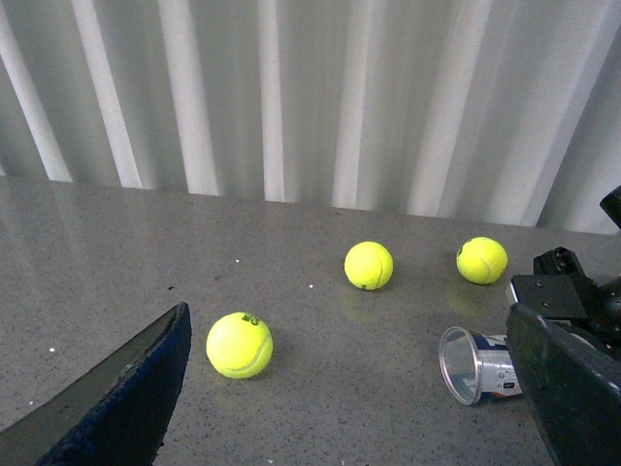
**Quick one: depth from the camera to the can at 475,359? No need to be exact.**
~371 millimetres

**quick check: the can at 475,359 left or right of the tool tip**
right

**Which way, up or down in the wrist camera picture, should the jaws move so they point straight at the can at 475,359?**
down

